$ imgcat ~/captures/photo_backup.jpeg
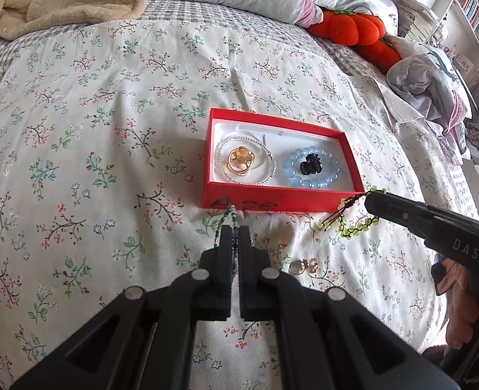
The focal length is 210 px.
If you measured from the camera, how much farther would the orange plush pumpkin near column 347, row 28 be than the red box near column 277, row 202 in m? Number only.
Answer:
0.311
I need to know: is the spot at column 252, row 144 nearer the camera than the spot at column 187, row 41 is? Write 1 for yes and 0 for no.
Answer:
1
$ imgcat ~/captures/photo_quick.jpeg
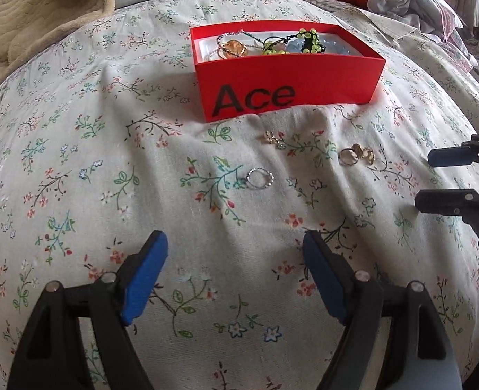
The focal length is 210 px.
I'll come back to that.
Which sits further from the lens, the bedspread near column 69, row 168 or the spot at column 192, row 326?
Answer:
bedspread near column 69, row 168
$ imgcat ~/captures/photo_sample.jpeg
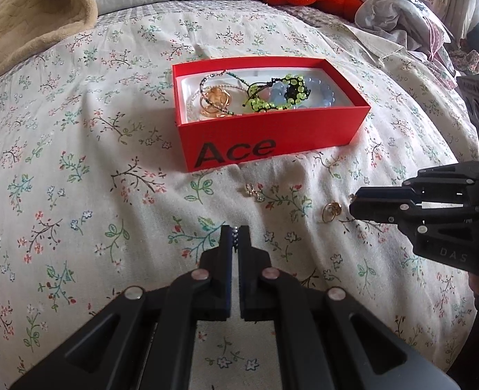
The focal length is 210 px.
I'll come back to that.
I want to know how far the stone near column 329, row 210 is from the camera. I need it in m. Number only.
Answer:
0.171
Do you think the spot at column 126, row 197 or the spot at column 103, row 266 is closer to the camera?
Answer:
spot at column 103, row 266
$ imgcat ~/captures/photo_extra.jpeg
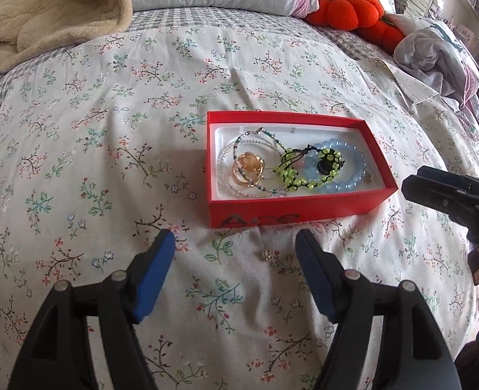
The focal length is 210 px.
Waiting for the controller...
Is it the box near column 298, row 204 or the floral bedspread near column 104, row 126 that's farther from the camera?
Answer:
floral bedspread
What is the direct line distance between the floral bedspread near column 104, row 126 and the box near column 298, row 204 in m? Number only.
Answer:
0.245
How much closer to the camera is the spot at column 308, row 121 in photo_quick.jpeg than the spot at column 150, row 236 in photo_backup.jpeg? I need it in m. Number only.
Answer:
0.028
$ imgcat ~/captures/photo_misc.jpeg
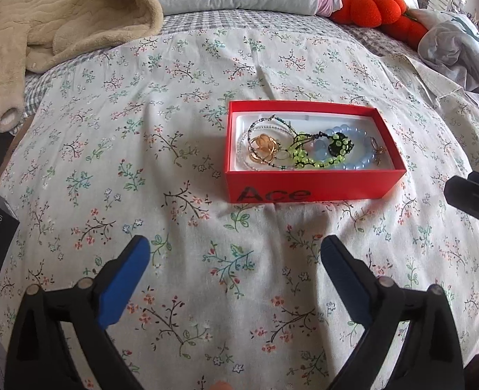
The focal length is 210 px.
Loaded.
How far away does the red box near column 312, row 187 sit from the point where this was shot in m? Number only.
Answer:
0.189
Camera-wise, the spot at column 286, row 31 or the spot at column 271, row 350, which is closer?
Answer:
spot at column 271, row 350
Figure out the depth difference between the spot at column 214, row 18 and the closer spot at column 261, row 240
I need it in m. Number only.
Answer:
0.223
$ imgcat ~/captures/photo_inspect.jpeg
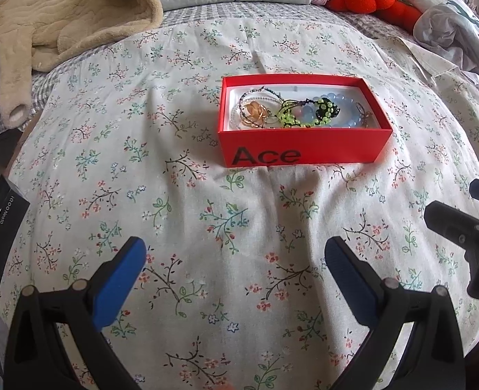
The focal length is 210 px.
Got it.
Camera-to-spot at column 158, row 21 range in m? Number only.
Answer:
0.351
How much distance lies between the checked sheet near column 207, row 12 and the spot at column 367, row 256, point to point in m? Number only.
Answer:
0.645
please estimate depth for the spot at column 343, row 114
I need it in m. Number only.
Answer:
0.204
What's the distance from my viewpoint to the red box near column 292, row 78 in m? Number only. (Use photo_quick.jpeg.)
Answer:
0.148
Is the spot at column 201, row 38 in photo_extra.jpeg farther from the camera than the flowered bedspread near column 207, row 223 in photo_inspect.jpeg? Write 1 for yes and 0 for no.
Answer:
1
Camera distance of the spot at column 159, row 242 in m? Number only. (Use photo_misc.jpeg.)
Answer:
0.196
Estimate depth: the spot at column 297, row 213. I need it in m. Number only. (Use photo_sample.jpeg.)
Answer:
0.163
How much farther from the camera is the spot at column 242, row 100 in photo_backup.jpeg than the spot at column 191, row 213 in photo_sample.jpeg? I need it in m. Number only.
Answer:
0.150
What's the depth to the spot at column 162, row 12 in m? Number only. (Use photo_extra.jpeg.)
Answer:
0.407
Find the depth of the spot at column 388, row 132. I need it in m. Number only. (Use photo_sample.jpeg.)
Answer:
0.246
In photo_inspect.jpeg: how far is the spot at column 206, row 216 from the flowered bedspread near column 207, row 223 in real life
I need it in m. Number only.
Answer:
0.008
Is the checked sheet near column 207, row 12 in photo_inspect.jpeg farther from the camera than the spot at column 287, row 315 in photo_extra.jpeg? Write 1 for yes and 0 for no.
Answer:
1
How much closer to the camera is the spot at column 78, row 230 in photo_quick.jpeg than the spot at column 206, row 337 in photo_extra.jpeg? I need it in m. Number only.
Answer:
0.027
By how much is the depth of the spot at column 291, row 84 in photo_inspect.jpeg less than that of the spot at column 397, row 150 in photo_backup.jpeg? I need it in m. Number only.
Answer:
0.164
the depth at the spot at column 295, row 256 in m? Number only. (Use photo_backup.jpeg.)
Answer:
0.221
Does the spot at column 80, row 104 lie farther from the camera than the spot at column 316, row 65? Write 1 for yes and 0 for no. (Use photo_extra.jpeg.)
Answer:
0
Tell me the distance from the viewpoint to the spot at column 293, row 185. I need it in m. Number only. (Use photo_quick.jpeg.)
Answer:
0.146
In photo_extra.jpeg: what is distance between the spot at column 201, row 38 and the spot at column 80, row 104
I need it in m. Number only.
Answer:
0.247
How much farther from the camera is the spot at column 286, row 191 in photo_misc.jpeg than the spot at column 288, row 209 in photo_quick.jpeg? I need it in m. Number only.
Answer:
0.058
